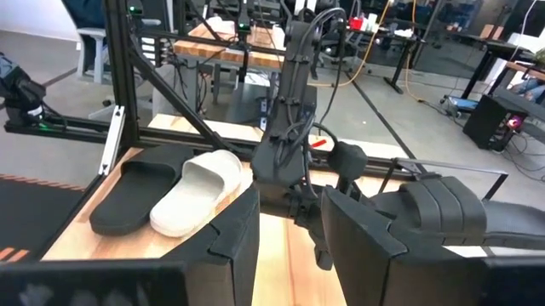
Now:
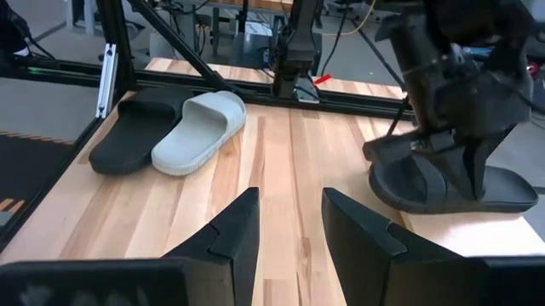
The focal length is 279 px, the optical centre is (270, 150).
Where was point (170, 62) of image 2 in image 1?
[173, 119]
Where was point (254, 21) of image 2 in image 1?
[253, 72]
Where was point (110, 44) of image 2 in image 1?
[119, 106]
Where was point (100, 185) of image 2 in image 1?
[97, 246]
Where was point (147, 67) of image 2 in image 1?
[151, 124]
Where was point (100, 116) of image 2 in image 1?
[103, 173]
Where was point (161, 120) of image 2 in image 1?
[161, 178]
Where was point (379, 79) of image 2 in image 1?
[372, 129]
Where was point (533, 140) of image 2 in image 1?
[525, 191]
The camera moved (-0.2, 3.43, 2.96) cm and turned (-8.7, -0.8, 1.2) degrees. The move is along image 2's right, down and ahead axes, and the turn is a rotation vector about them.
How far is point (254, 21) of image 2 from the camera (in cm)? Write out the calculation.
In image 1: (253, 72)
Lens distortion: small
With the camera's turn undone = (253, 72) rotated by (8.7, 0.8, -1.2) degrees = (254, 24)
Shift in y = 24 - 21 = 3 px, too small to triangulate
Estimated depth ≈ 299.7 cm
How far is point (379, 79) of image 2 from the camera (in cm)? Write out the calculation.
In image 1: (372, 129)
Lens distortion: small
With the camera's turn undone = (372, 129) rotated by (8.7, 0.8, -1.2) degrees = (378, 83)
Shift in y = 83 - 79 = 4 px, too small to triangulate
Estimated depth ≈ 292.7 cm
